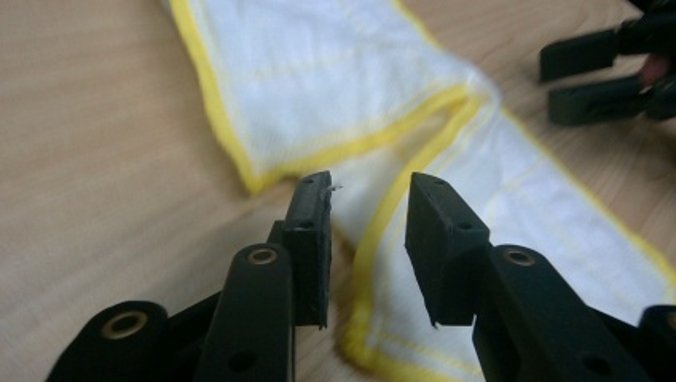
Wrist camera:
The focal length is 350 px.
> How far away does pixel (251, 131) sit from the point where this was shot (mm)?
141 mm.
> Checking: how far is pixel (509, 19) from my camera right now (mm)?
265 mm.
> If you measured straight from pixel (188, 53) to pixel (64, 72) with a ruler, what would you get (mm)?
49 mm.
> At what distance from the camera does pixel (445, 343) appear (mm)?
116 mm.
